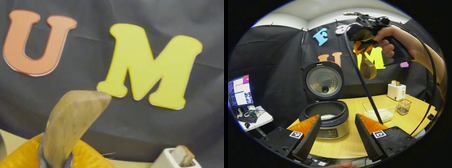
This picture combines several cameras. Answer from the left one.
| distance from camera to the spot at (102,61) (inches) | 27 |
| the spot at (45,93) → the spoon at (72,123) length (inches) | 26 |
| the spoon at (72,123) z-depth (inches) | 4 |
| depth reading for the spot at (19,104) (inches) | 28 |
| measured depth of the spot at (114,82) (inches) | 27 |
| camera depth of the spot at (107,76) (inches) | 27 |
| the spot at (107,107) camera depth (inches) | 27 |
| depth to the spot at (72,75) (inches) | 28 |
